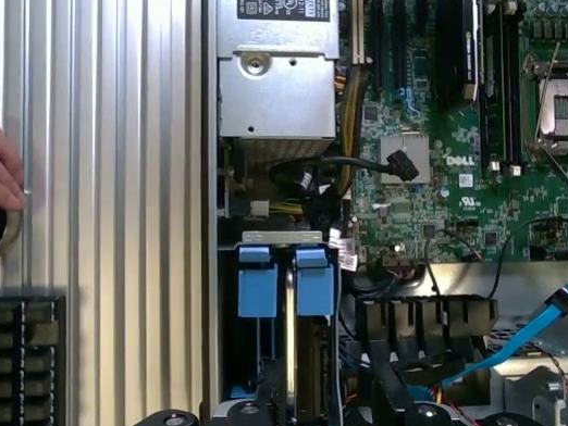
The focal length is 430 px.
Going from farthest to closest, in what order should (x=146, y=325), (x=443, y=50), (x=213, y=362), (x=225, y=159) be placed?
(x=146, y=325) → (x=443, y=50) → (x=225, y=159) → (x=213, y=362)

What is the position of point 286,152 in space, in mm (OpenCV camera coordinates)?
(2, -39, 274)

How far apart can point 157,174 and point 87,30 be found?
14.9cm

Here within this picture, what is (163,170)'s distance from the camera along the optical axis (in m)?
0.40

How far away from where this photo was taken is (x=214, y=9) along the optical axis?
22.6 cm

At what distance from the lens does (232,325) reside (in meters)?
0.27

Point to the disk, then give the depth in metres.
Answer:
(311, 364), 0.243 metres

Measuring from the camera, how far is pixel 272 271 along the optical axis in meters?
0.24

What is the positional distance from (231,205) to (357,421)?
0.484 feet

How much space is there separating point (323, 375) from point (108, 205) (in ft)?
0.84

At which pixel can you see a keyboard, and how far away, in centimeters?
(0, 381), 34.6 centimeters

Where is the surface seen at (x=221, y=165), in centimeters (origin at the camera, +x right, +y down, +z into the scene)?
(-3.7, -2.8, 25.2)

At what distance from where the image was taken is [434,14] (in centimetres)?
38.8

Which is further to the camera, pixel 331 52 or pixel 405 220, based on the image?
pixel 405 220

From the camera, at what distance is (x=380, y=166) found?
0.29m

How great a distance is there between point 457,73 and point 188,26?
0.806 ft

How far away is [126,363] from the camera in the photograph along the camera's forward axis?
0.39 meters

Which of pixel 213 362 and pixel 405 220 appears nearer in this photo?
pixel 213 362

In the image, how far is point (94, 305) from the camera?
1.278ft
